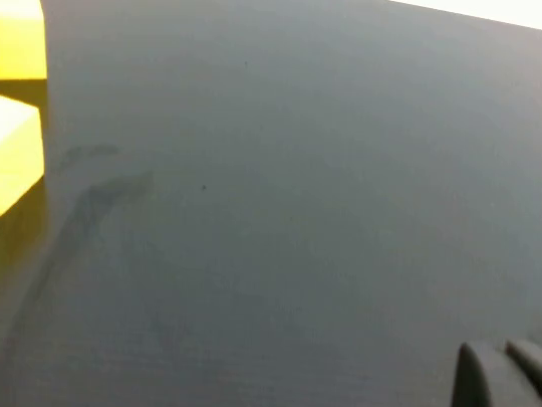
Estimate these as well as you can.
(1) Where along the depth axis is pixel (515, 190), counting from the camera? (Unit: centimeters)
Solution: Depth: 35.3 cm.
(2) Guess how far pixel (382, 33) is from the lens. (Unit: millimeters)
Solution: I'd say 510 mm.
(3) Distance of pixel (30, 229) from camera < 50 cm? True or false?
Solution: True.
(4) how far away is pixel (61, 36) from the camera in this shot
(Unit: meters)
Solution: 0.398 m.
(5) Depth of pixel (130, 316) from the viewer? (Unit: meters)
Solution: Depth: 0.224 m.
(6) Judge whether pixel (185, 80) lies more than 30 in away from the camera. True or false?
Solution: False.
